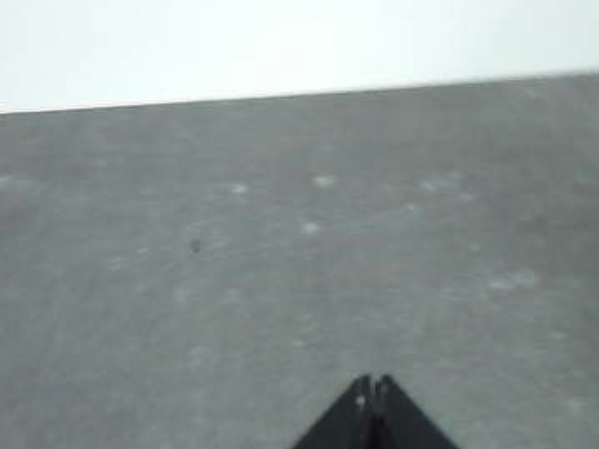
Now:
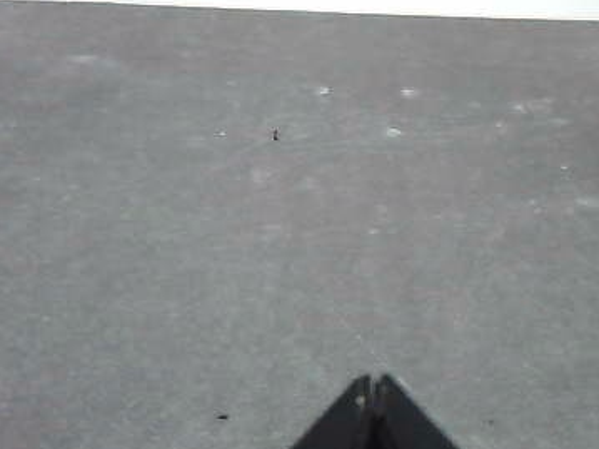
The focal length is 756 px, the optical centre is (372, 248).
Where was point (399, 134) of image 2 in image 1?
[317, 229]
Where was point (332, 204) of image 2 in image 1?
[257, 318]
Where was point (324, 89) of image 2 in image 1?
[240, 187]
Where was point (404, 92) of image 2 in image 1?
[318, 181]
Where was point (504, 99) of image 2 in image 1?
[415, 178]
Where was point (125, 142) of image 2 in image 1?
[46, 273]
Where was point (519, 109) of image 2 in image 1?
[429, 187]
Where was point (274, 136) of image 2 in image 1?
[195, 246]
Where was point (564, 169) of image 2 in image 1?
[476, 250]
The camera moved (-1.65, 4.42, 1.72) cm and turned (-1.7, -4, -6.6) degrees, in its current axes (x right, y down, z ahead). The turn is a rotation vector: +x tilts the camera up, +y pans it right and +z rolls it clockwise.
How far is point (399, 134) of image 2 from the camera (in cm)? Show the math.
Match in image 1: (317, 229)
Lens distortion: small
Without the rotation = (317, 229) rotated by (1.7, 4, 6.6) degrees = (374, 203)
Disparity in y = 203 - 134 = 69 px
Pixels from centre = 203 - 248 = -45 px
Depth = (focal length · move down - pixels from centre · move ahead) / disparity = (756 · 4.42 - (-45) · 1.72) / 69 = (3341.52 - (-77.4)) / 69 = 3418.92 / 69 = 49.5 cm
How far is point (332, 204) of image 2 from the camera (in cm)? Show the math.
Match in image 1: (257, 318)
Lens distortion: small
Without the rotation = (257, 318) rotated by (1.7, 4, 6.6) degrees = (305, 284)
Disparity in y = 284 - 204 = 80 px
Pixels from centre = 284 - 248 = 36 px
Depth = (focal length · move down - pixels from centre · move ahead) / disparity = (756 · 4.42 - 36 · 1.72) / 80 = (3341.52 - 61.92) / 80 = 3279.6 / 80 = 41.0 cm
